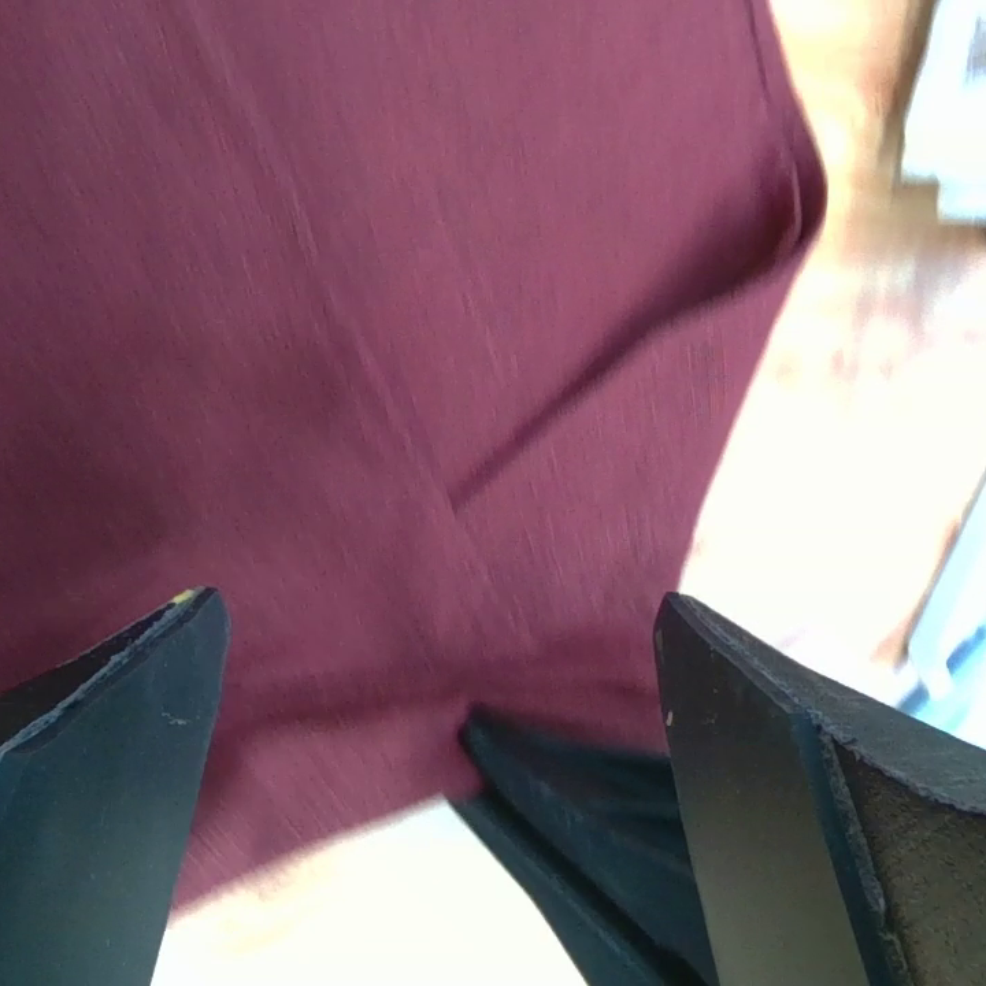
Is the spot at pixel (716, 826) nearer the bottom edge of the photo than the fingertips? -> Yes.
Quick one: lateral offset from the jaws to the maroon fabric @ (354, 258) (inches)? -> Should be 0.7 inches left.
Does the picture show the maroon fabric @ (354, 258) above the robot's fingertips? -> Yes.
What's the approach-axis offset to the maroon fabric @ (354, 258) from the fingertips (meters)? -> Approx. 0.072 meters.
